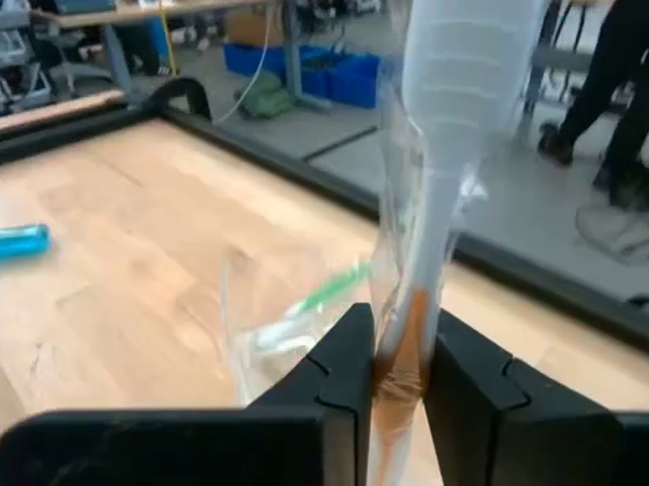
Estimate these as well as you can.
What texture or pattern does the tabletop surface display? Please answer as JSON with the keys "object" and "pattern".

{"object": "tabletop", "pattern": "wood grain"}

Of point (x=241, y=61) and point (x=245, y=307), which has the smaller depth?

Point (x=245, y=307)

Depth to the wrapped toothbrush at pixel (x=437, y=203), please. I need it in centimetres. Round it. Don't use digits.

Seven centimetres

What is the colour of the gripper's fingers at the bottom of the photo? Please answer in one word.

Black

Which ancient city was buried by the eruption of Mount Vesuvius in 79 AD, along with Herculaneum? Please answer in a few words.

The Roman city of Pompeii

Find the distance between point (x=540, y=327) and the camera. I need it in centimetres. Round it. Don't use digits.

Thirty-one centimetres

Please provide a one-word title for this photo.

Grasped

